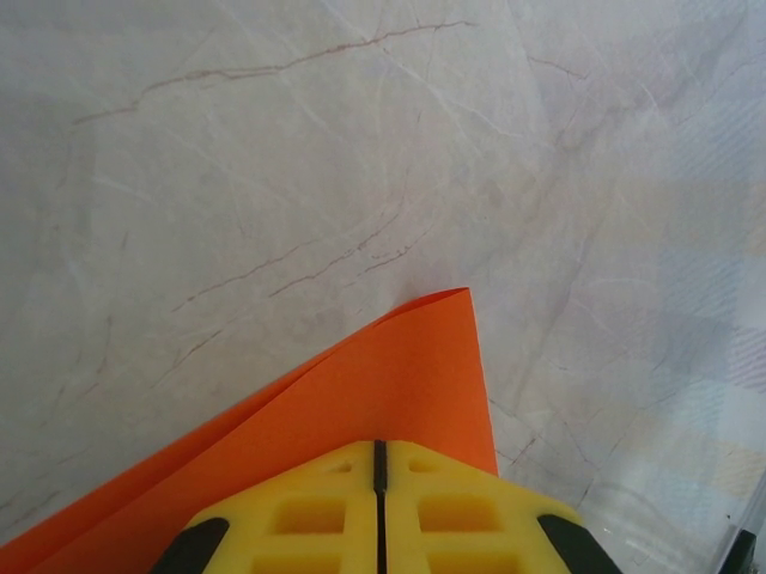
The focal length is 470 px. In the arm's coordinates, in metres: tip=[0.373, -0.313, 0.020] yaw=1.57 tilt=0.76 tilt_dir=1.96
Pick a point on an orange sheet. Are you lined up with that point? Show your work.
Orange sheet: at (402, 379)
Spot straight below the gripper: (373, 462)
Offset right in the picture ≈ 0.007 m
Offset up in the picture ≈ 0.016 m
Picture right, in the arm's axes = (cos(yaw), sin(yaw)) = (cos(1.57), sin(1.57)) = (0.001, 1.000)
Picture up, in the arm's axes = (-sin(yaw), cos(yaw)) = (-1.000, 0.001)
Move = offset right × picture right + offset up × picture up = 0.007 × (0.001, 1.000) + 0.016 × (-1.000, 0.001) = (-0.016, 0.007) m
New position = tip + move = (0.373, -0.313) + (-0.016, 0.007) = (0.357, -0.306) m
Distance to move = √((-0.016)² + 0.007²) = 0.017 m
Lined up (within 0.02 m)? 0.017 < 0.02, so yes
